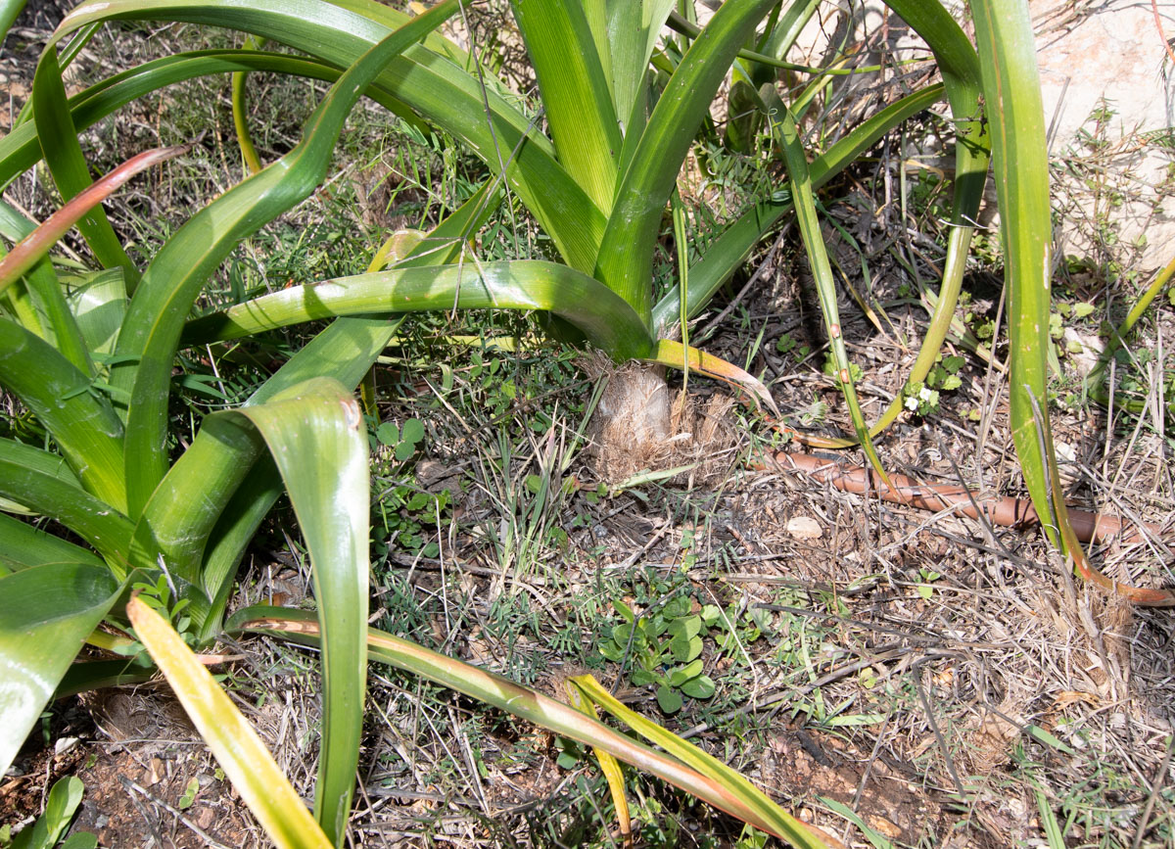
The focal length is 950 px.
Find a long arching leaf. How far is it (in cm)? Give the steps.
Pixel: (446, 296)
Edges: (188, 327), (622, 303)
Apparent span = √((622 - 188)² + (327 - 303)²) = 435 px
Real span ≈ 38.0 cm
Depth = focal length · real span / apparent span = 950 · 38.0 / 435 = 83.0 cm
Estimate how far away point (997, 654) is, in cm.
91.0
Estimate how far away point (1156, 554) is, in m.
0.928
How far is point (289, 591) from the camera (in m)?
0.968
